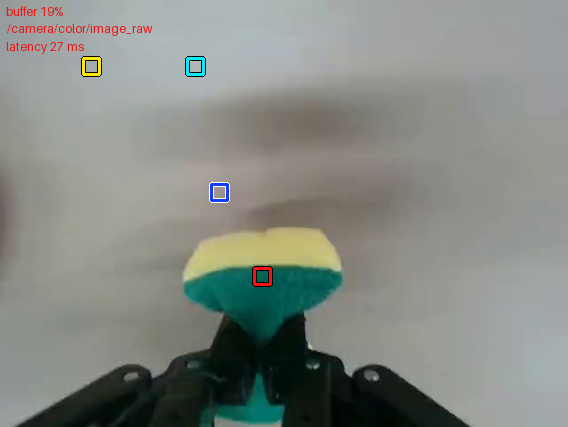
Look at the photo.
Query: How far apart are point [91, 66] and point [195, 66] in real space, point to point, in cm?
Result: 5.3
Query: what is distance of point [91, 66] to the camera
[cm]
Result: 17.2
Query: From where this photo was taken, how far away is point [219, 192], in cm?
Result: 19.9
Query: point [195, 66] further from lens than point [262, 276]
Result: Yes
